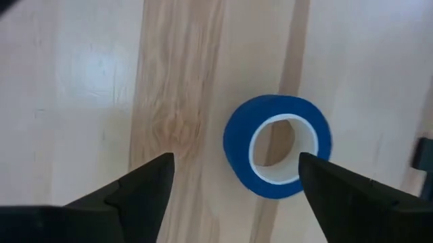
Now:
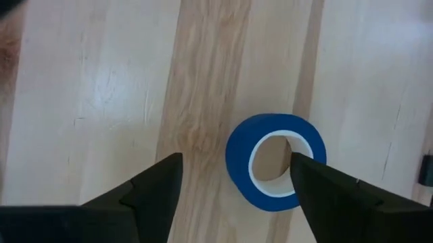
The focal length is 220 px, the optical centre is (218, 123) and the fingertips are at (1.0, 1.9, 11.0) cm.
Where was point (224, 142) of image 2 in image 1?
[204, 130]
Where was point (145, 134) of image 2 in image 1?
[116, 126]
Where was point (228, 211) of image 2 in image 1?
[211, 201]
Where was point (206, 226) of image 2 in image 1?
[188, 218]
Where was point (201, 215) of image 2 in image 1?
[182, 208]
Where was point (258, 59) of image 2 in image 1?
[240, 36]
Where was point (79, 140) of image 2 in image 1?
[43, 134]
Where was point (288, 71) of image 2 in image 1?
[274, 48]
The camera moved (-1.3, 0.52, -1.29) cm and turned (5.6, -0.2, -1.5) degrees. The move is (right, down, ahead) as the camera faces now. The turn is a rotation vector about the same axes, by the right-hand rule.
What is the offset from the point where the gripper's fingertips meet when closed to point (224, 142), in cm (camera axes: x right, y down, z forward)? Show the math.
Match in image 1: (204, 130)
Lens distortion: small
Corrected for the turn = (204, 130) rotated by (-5.6, 0.2, 1.5) degrees = (204, 151)
Parallax in x = 204 - 224 = -20 px
Pixels from centre = 204 - 218 = -14 px
Depth = (focal length × move right - pixels from centre × move ahead) / parallax = (220 × (-1.3) - (-14) × (-1.29)) / (-20) = (-286 - 18.06) / (-20) = -304.06 / (-20) = 15.2 cm
Right of the camera = (x - centre x) × depth / focal length = (224 - 218) × 15.2 / 220 = 0.4 cm
Down from the camera = (y - centre y) × depth / focal length = (142 - 123) × 15.2 / 220 = 1.3 cm
Offset = (right, down, depth) - fingertips = (0.4, 1.3, 15.2) - (1.0, 1.9, 11.0) = (-0.6, -0.6, 4.2) cm
Would the fingertips close on that exact spot? no
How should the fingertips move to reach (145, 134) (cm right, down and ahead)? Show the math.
Match in image 1: (116, 126)
Lens distortion: small
Corrected for the turn = (116, 126) rotated by (-5.6, 0.2, 1.5) degrees = (116, 145)
Parallax in x = 116 - 145 = -29 px
Pixels from centre = 116 - 218 = -102 px
Depth = (focal length × move right - pixels from centre × move ahead) / parallax = (220 × (-1.3) - (-102) × (-1.29)) / (-29) = (-286 - 131.58) / (-29) = -417.58 / (-29) = 14.4 cm
Right of the camera = (x - centre x) × depth / focal length = (145 - 218) × 14.4 / 220 = -4.8 cm
Down from the camera = (y - centre y) × depth / focal length = (134 - 123) × 14.4 / 220 = 0.7 cm
Offset = (right, down, depth) - fingertips = (-4.8, 0.7, 14.4) - (1.0, 1.9, 11.0) = (-5.8, -1.2, 3.4) cm
Would the fingertips close on that exact spot? no
